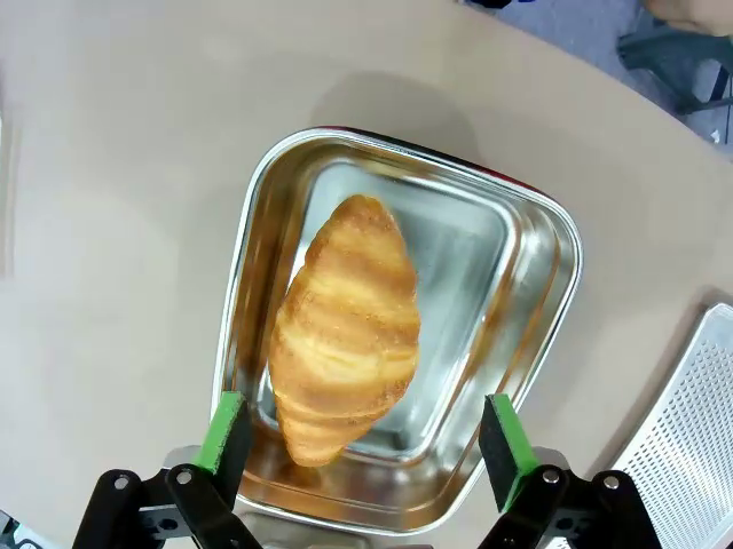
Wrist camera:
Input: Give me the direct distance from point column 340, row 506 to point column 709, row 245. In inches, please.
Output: 10.5 inches
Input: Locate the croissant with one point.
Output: column 344, row 327
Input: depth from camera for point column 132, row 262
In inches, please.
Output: 8.1 inches
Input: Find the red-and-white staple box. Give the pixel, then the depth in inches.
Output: I can't spot any red-and-white staple box.
